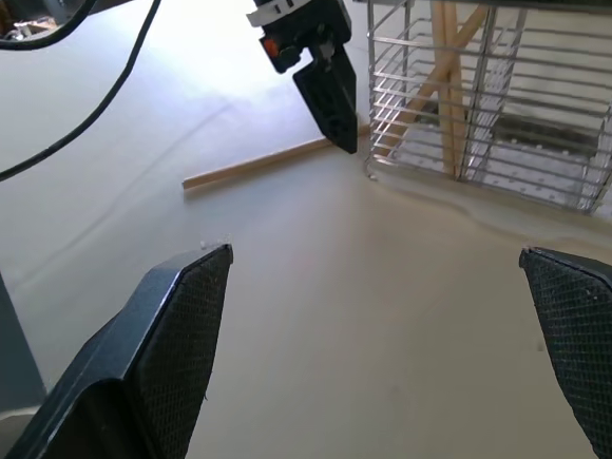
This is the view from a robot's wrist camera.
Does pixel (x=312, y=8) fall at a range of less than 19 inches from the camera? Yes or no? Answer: Yes
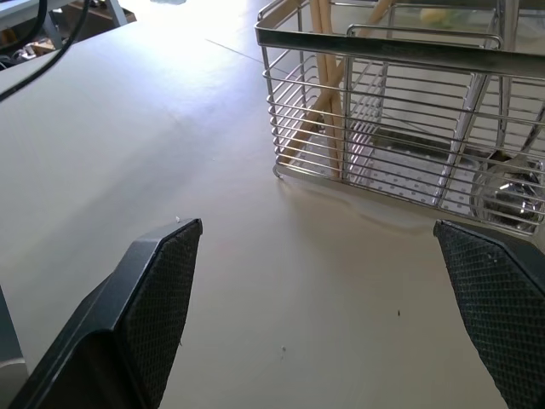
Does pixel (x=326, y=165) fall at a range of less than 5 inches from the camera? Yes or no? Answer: No
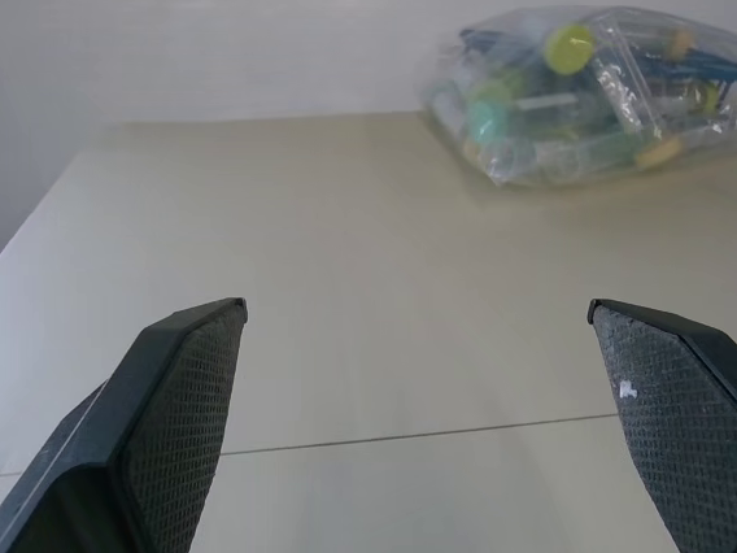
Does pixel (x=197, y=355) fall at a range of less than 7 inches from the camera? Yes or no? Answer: Yes
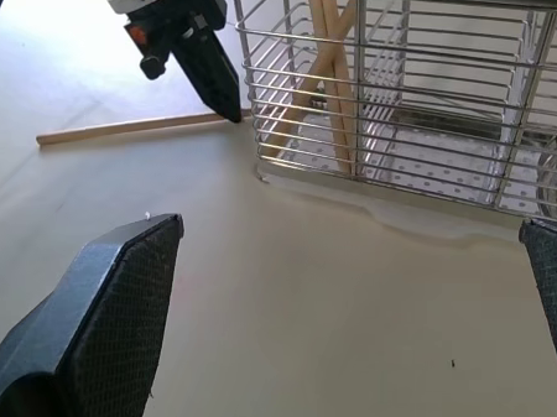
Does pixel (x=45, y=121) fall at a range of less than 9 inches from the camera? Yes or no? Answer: No
